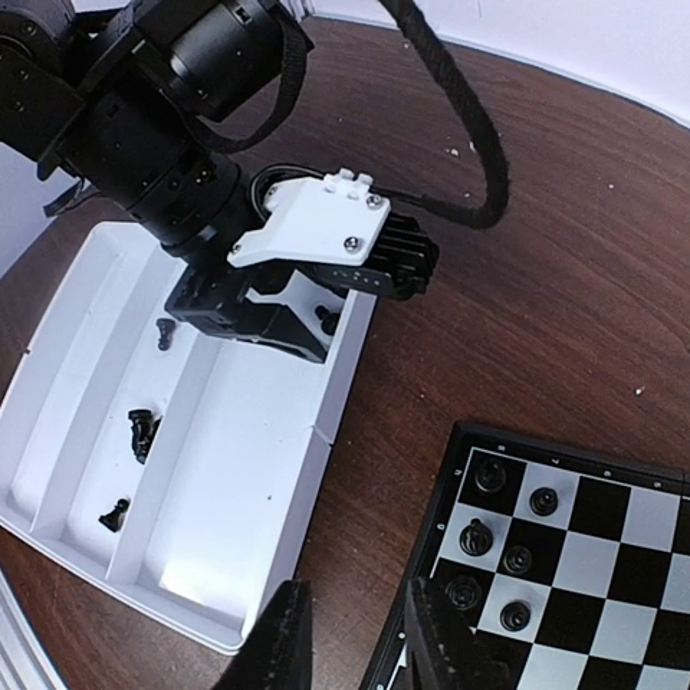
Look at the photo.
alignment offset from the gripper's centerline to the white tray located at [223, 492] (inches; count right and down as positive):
[-3, +5]
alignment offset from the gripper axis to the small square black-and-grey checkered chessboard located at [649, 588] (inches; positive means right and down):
[+6, +5]
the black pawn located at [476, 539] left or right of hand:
right
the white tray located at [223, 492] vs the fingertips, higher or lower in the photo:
higher
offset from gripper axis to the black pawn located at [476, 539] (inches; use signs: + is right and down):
[+2, +4]
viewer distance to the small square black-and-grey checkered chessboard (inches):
8
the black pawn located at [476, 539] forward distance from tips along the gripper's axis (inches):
4
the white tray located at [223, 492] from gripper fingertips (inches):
9
